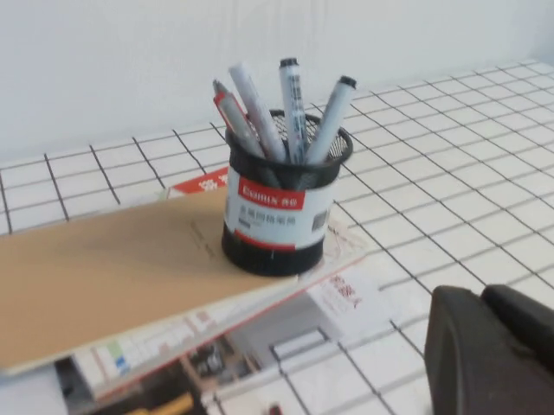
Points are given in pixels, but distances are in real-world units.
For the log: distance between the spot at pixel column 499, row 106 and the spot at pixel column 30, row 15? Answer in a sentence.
As the crow flies, the spot at pixel column 499, row 106 to the spot at pixel column 30, row 15 is 56.1 cm.
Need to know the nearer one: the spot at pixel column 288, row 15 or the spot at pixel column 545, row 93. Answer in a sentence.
Comparing the spot at pixel column 288, row 15 with the spot at pixel column 545, row 93, the nearer to the camera is the spot at pixel column 288, row 15.
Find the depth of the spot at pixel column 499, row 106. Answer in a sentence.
Seen from the camera, the spot at pixel column 499, row 106 lies at a depth of 69.3 cm.
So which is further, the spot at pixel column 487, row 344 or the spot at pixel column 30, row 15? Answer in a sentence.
Between the spot at pixel column 487, row 344 and the spot at pixel column 30, row 15, the one lying at greater depth is the spot at pixel column 30, row 15.
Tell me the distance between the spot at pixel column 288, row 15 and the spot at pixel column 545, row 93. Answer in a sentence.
The distance separating the spot at pixel column 288, row 15 and the spot at pixel column 545, row 93 is roughly 39.4 cm.
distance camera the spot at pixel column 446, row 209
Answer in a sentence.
From the lens, the spot at pixel column 446, row 209 is about 49.7 cm away.
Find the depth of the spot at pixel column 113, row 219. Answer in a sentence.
The estimated depth of the spot at pixel column 113, row 219 from the camera is 42.2 cm.
